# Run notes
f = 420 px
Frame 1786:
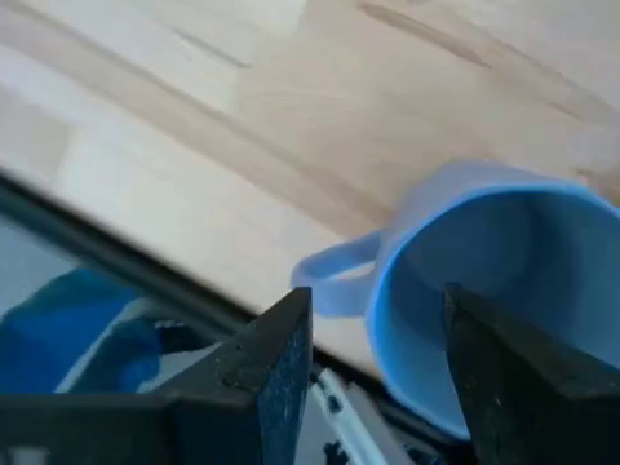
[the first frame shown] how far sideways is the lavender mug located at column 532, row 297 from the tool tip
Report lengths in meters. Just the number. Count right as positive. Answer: 0.084
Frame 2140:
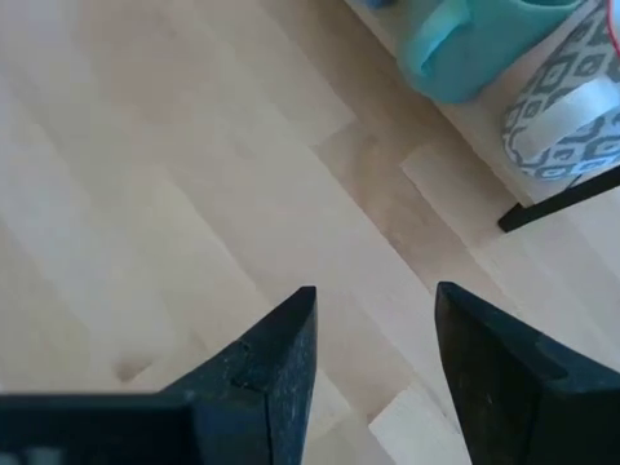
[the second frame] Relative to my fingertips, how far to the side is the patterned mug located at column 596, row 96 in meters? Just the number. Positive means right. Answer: 0.115
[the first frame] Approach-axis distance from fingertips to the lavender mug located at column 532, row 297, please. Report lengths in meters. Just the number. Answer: 0.083
